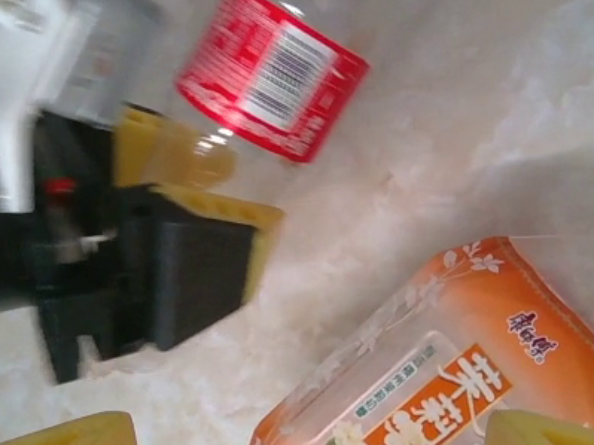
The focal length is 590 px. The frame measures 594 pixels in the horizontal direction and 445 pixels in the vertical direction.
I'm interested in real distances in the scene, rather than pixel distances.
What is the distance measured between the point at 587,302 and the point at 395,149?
0.119 m

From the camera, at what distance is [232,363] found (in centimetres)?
34.0

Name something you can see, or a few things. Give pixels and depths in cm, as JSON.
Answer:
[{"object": "orange bottle", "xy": [471, 407], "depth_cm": 19.3}]

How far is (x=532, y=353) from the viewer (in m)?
0.185

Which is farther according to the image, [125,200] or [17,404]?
[17,404]

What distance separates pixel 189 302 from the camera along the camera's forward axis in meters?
0.208

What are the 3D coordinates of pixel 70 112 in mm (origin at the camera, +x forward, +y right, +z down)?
(176, -68, -33)

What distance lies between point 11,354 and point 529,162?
39.3cm

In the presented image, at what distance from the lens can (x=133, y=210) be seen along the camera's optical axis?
189mm

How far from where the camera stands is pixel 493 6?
0.292 metres

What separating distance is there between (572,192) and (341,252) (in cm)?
11.7

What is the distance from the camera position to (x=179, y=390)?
35.7 centimetres

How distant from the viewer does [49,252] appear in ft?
0.582

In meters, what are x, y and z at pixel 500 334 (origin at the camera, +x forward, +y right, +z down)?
(0.191, 0.067, 0.037)

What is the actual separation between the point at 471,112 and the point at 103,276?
193 millimetres

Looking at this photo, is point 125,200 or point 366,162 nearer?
point 125,200

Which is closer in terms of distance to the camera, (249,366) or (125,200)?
(125,200)

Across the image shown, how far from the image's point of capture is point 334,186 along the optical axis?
1.063 ft
